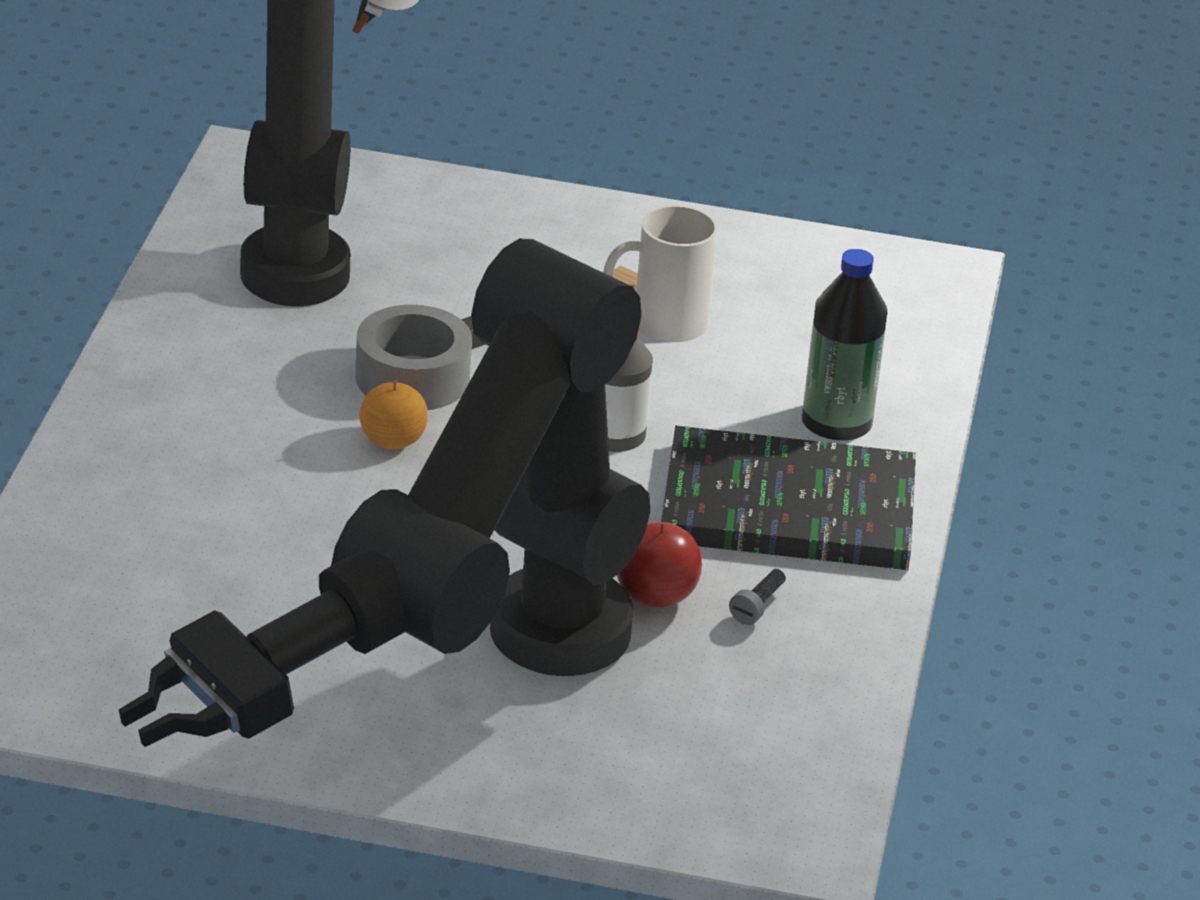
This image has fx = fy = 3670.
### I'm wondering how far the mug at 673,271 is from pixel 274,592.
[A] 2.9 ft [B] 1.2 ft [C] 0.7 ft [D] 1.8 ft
D

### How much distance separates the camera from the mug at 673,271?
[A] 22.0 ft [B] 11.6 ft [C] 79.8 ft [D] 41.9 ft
B

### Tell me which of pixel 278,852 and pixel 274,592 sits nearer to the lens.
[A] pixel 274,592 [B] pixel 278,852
A

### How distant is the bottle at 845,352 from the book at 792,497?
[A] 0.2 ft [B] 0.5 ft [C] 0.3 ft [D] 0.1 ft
B

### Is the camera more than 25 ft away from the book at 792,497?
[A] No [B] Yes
A

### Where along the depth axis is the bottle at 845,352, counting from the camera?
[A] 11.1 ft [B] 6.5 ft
A

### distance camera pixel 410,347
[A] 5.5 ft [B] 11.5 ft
B

